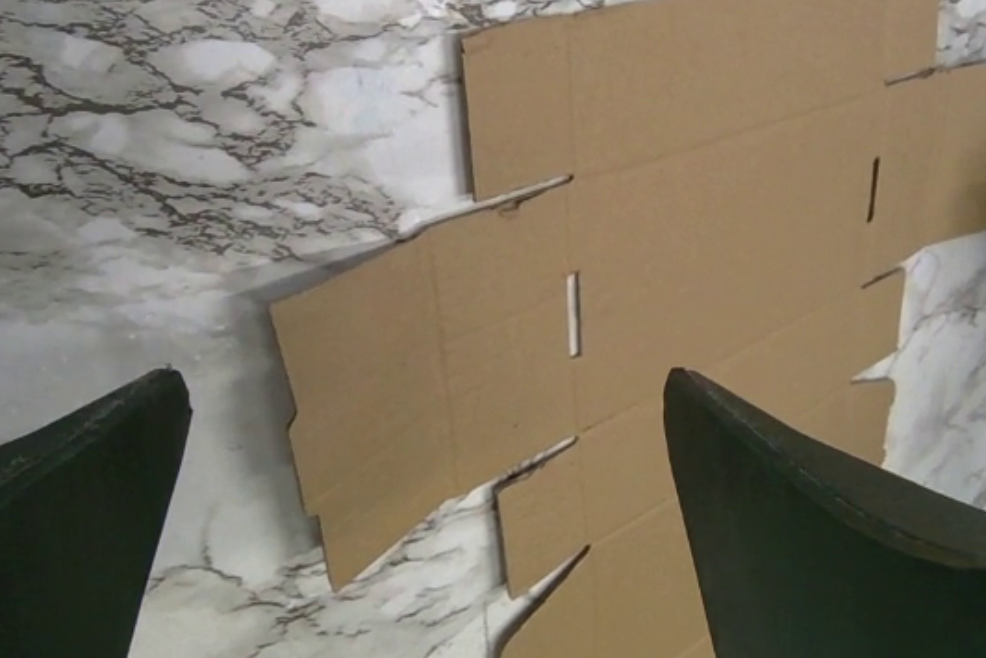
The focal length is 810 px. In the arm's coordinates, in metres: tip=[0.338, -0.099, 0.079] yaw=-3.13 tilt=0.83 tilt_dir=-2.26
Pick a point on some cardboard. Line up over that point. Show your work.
Cardboard: pixel (773, 147)
Where the gripper would land: (279, 305)
Offset right in the picture: about 0.197 m
Offset up in the picture: about 0.028 m
Picture right, in the arm's axes = (cos(yaw), sin(yaw)) = (cos(-3.13), sin(-3.13)) = (-1.000, -0.012)
Picture up, in the arm's axes = (-sin(yaw), cos(yaw)) = (0.012, -1.000)
Move = offset right * picture right + offset up * picture up = 0.197 * (-1.000, -0.012) + 0.028 * (0.012, -1.000) = (-0.197, -0.030) m
Target = tip + move = (0.338, -0.099) + (-0.197, -0.030) = (0.141, -0.129) m
Length of the move = sqrt((-0.197)^2 + (-0.030)^2) = 0.199 m
Already lined up (within 0.02 m)? 0.199 >= 0.02, so no
